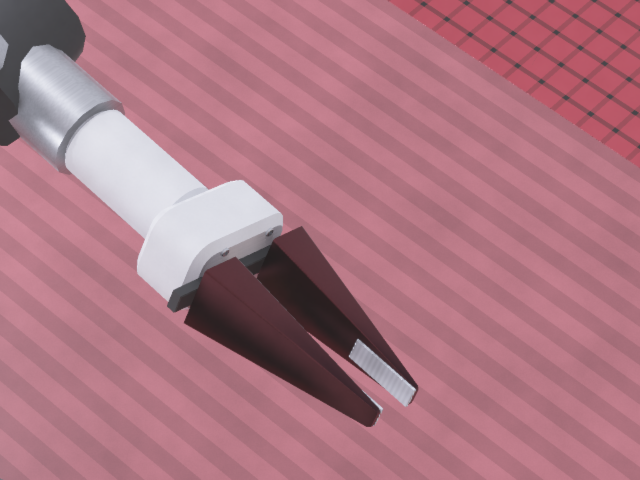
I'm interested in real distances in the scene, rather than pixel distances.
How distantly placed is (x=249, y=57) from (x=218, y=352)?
0.843 ft

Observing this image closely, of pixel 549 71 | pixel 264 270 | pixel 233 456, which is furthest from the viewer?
pixel 549 71

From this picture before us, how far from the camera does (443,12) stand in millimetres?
2818

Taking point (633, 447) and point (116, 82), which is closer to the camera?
point (633, 447)

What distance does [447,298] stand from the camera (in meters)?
1.409

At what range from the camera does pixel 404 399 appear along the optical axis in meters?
1.042

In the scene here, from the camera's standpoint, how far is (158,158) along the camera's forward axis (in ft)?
3.552

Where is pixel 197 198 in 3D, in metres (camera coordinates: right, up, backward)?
(-0.061, 0.021, -1.064)

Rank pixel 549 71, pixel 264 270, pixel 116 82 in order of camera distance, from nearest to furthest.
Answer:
pixel 264 270 < pixel 116 82 < pixel 549 71

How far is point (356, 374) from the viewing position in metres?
1.372

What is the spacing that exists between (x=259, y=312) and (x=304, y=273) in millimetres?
45

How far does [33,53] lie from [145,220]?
0.369ft

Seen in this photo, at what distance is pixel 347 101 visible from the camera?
151.2cm

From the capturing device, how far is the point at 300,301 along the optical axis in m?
1.069

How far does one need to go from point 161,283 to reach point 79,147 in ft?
0.288

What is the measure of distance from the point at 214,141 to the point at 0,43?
40.0cm

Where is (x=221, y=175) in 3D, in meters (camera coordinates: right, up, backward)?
(-0.068, 0.044, -1.470)

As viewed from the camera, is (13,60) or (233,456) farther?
(233,456)

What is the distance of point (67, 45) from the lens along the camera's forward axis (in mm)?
1132

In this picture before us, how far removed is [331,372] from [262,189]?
0.456m

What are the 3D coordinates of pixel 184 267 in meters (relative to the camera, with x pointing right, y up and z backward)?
(-0.066, -0.013, -1.043)

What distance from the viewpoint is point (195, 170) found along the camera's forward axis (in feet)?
4.831

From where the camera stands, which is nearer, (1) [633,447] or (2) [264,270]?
(2) [264,270]
